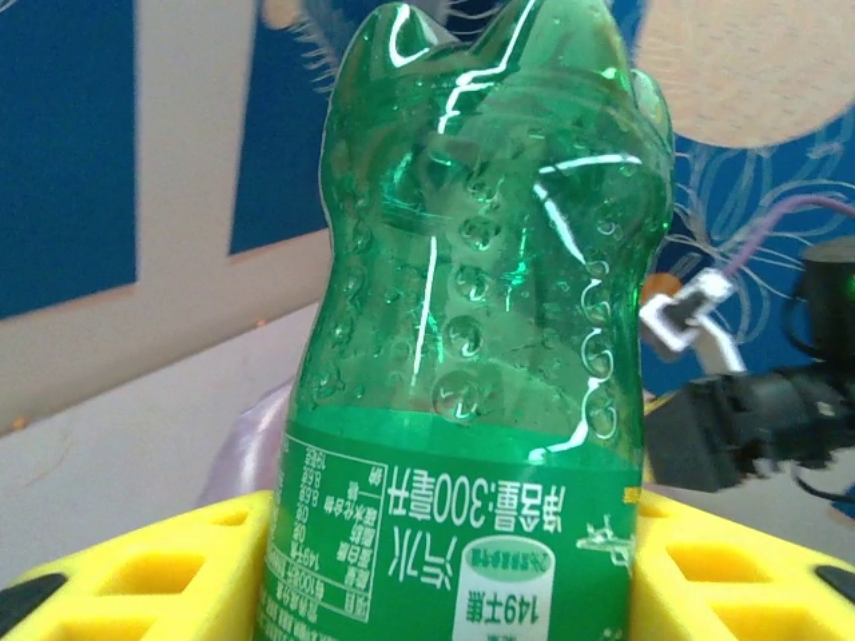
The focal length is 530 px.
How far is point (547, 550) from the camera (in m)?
0.064
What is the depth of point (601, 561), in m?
0.067
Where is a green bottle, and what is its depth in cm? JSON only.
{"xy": [456, 500], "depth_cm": 6.4}
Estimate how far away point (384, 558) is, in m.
0.064
